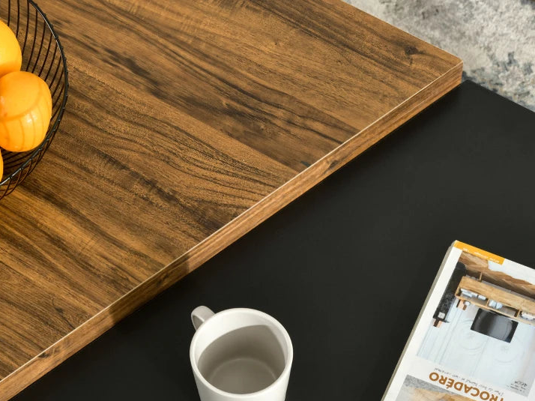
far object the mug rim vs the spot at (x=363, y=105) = the spot at (x=363, y=105)
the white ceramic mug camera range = 100 cm
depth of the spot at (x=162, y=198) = 107 cm
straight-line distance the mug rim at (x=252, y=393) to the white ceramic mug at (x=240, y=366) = 5 cm
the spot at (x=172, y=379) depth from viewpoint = 102 cm
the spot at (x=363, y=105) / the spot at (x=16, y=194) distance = 36 cm
